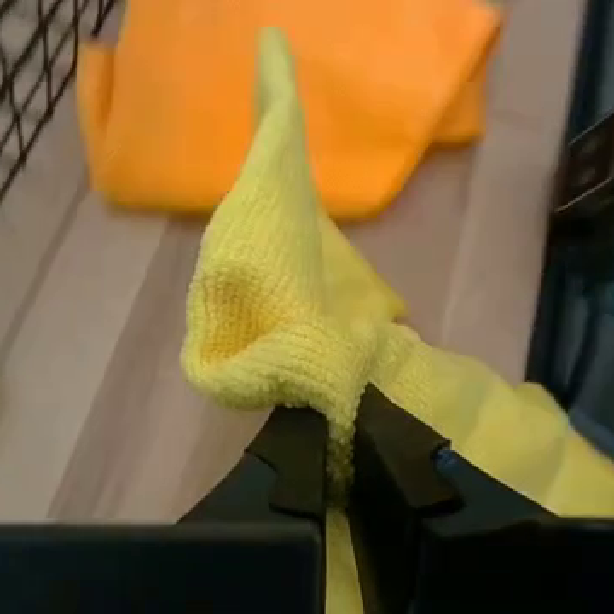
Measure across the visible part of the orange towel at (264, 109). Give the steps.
True span ≈ 20.9 cm
Edges: (79, 109), (483, 109)
Span in pixels = 483 - 79 = 404 px
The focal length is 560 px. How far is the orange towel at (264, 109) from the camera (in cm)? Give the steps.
Distance from the camera = focal length · true span / span in pixels = 560 · 20.9 / 404 = 29.0 cm
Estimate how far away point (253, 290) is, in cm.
10.3
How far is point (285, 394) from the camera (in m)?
0.09
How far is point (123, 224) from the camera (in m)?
0.27
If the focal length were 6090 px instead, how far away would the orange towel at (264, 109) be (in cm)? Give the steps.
Distance from the camera = focal length · true span / span in pixels = 6090 · 20.9 / 404 = 315.1 cm
